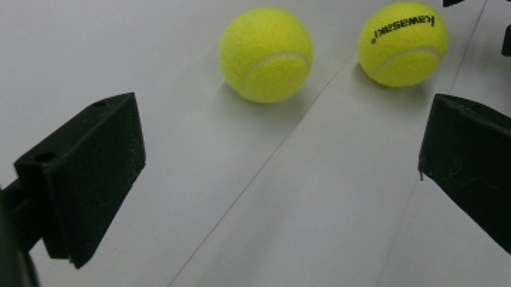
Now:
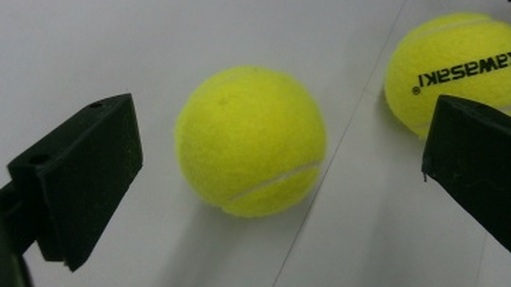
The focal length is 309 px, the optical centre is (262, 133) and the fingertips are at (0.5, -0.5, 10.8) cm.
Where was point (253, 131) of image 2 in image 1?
[269, 25]
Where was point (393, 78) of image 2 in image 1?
[361, 40]
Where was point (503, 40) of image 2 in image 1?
[423, 10]
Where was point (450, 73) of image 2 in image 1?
[392, 26]
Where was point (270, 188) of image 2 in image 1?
[276, 60]
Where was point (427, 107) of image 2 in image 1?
[380, 50]
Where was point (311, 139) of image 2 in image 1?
[302, 41]
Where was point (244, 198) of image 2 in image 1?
[261, 66]
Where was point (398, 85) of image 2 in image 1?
[363, 43]
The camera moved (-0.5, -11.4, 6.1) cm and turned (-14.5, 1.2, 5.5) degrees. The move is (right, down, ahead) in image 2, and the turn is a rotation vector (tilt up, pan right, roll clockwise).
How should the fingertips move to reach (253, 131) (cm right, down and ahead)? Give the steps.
Same point in image 1: (269, 25)
Lens distortion: small
With the camera's turn undone = (269, 25) rotated by (14.5, -1.2, -5.5) degrees = (247, -73)
Parallax in y = -73 - 131 = -204 px
Pixels from centre = -73 - 133 = -206 px
Depth = (focal length * move down - pixels from centre * move ahead) / parallax = (309 * (-11.4) - (-206) * 6.1) / (-204) = (-3522.6 - (-1256.6)) / (-204) = -2266 / (-204) = 11.1 cm
Right of the camera = (x - centre x) * depth / focal length = (253 - 262) * 11.1 / 309 = -0.3 cm
Down from the camera = (y - centre y) * depth / focal length = (131 - 133) * 11.1 / 309 = -0.1 cm
From the fingertips = (right, down, depth) - fingertips = (-0.3, -0.1, 11.1) - (0.5, -0.5, 10.8) = (-0.8, 0.4, 0.3) cm
Between the fingers? yes
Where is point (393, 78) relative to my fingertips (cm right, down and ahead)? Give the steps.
Same point in image 1: (361, 40)
Lens distortion: small
With the camera's turn undone = (361, 40) rotated by (14.5, -1.2, -5.5) degrees = (351, -64)
Parallax in y = -64 - 78 = -142 px
Pixels from centre = -64 - 133 = -197 px
Depth = (focal length * move down - pixels from centre * move ahead) / parallax = (309 * (-11.4) - (-197) * 6.1) / (-142) = (-3522.6 - (-1201.7)) / (-142) = -2320.9 / (-142) = 16.3 cm
Right of the camera = (x - centre x) * depth / focal length = (393 - 262) * 16.3 / 309 = 6.9 cm
Down from the camera = (y - centre y) * depth / focal length = (78 - 133) * 16.3 / 309 = -2.9 cm
From the fingertips = (right, down, depth) - fingertips = (6.9, -2.9, 16.3) - (0.5, -0.5, 10.8) = (6.4, -2.4, 5.5) cm
Between the fingers? no
